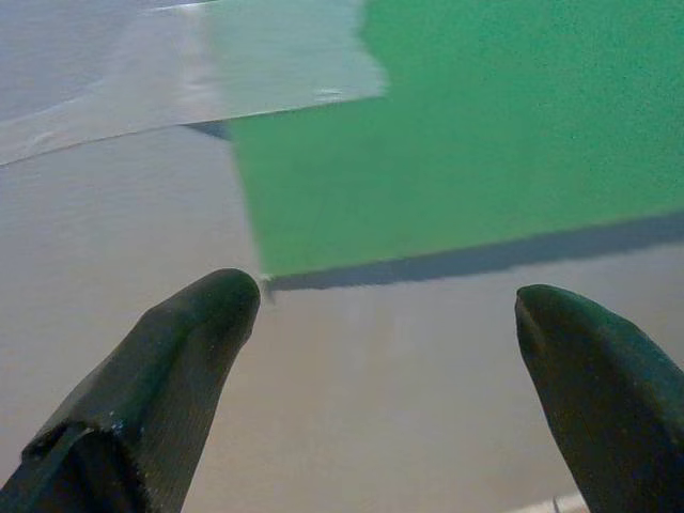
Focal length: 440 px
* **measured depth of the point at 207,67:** 6.7 inches
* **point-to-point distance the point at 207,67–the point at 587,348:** 6.4 inches
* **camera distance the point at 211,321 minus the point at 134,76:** -3.6 inches
